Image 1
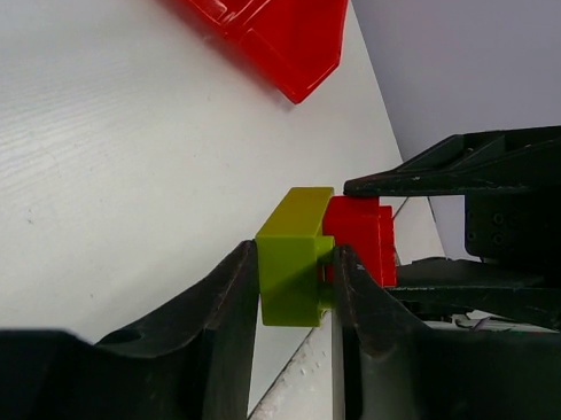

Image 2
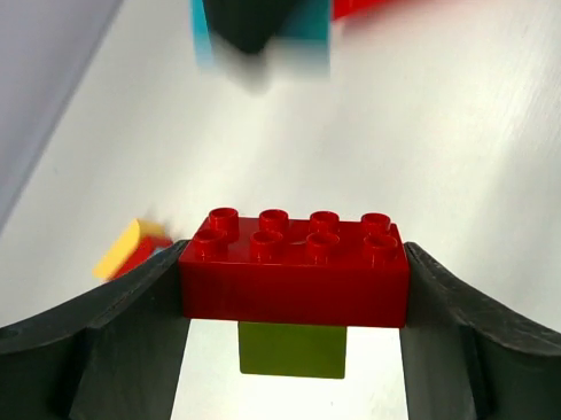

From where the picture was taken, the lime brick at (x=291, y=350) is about 12.9 centimeters away.
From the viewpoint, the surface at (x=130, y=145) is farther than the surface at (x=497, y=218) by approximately 15.8 centimeters.
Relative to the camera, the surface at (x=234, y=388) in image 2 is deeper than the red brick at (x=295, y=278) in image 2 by 23.3 centimeters.
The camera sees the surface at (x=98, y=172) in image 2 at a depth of 46.2 centimeters.
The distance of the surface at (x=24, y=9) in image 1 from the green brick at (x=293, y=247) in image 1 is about 29.8 centimeters.
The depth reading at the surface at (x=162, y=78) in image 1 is 40.3 centimeters.
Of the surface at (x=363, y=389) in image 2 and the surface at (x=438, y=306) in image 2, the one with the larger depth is the surface at (x=363, y=389) in image 2.
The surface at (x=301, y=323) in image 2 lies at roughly 12.4 centimeters from the camera.
